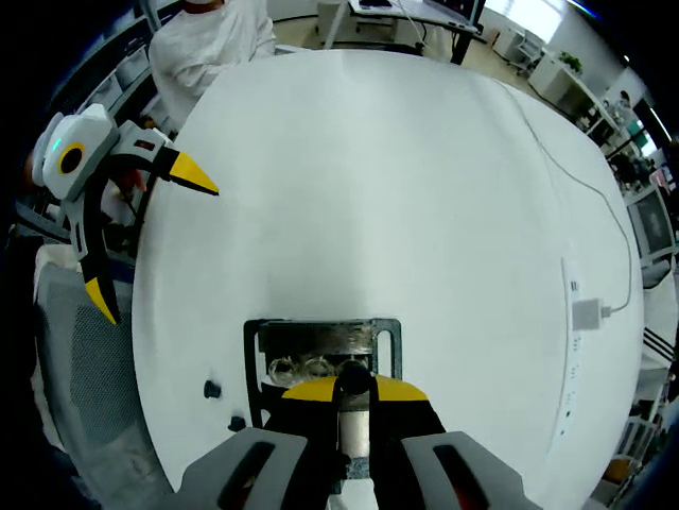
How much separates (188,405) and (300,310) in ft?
0.57

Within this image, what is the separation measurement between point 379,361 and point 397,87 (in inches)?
14.56

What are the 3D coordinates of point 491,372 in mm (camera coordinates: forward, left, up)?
(181, -144, -104)

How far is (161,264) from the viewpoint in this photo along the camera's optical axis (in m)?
0.19

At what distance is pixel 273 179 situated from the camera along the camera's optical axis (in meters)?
0.21

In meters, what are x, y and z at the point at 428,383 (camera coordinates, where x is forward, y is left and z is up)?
(0.178, -0.070, -0.102)

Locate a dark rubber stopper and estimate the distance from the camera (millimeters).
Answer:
[353, 379], 112 millimeters

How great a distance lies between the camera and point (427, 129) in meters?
0.24

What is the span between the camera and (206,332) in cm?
18.0

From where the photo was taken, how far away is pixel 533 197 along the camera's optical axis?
226mm

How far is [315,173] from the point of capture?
0.22 metres

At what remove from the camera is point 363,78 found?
26.1cm

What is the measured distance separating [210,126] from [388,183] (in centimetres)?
27.7

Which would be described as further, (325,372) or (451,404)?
(451,404)

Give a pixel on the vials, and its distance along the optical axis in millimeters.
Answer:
(301, 369), 133 millimeters

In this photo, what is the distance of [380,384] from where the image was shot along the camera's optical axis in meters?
0.10

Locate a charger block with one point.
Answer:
(585, 315)

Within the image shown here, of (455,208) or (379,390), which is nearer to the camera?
(379,390)

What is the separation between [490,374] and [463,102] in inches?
15.43

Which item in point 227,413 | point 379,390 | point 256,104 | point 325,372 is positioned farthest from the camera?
point 256,104
